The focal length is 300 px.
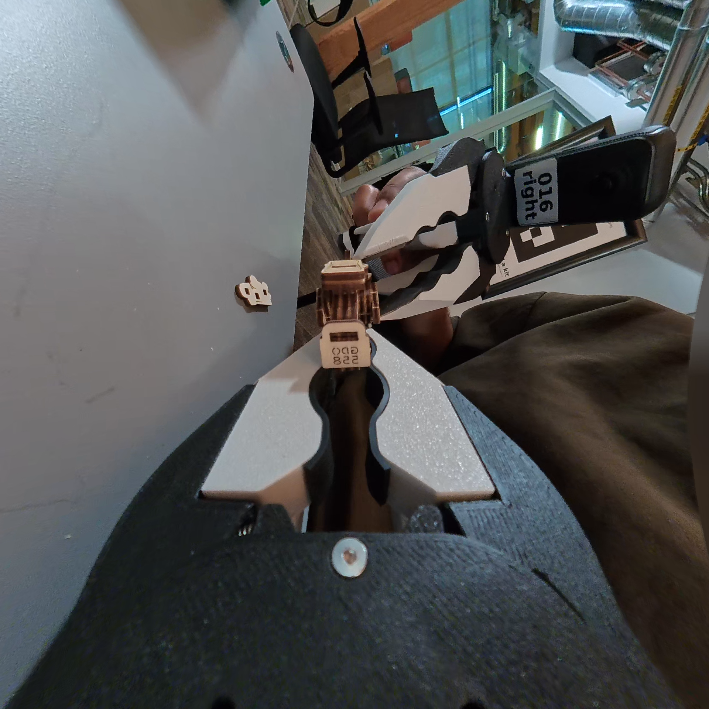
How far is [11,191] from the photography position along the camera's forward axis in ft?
0.24

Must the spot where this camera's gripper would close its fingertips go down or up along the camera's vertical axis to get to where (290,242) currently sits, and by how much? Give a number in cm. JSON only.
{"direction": "up", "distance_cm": 7.0}

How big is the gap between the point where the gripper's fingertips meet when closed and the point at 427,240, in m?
0.10

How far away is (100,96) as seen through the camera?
0.341ft

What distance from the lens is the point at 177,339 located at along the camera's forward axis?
0.358 ft

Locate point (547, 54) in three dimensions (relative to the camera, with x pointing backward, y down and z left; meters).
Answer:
(-3.093, -3.116, -2.010)

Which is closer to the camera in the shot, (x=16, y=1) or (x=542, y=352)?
(x=16, y=1)

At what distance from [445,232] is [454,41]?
6099mm

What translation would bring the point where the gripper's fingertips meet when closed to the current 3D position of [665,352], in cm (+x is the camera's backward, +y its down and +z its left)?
(-8.9, 1.2, -25.2)

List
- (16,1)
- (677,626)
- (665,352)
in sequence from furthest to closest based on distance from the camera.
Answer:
(665,352)
(677,626)
(16,1)

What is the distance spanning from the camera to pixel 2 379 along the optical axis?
0.213ft

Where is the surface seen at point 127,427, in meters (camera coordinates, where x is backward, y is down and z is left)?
(-0.086, 0.021, 0.066)

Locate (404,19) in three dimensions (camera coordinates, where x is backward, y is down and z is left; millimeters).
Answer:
(-1903, -2146, -318)

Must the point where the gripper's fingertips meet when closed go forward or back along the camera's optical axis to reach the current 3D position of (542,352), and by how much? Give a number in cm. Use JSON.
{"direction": "forward", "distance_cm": 13.0}

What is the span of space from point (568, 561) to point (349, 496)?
0.17m

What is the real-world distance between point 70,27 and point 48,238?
0.08m

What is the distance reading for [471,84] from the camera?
15.040 feet

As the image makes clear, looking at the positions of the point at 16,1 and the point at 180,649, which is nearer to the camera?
the point at 180,649

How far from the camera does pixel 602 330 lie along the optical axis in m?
0.28

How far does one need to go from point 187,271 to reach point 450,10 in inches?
244.90

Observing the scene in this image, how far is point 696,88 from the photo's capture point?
1.71 m

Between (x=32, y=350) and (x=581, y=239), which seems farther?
(x=581, y=239)

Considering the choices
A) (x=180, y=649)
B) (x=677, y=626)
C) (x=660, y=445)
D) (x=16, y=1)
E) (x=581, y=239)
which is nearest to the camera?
(x=180, y=649)

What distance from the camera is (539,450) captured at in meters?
0.21

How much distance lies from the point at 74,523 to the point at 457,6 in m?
6.34

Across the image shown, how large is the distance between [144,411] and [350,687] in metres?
0.09

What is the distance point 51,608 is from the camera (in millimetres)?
63
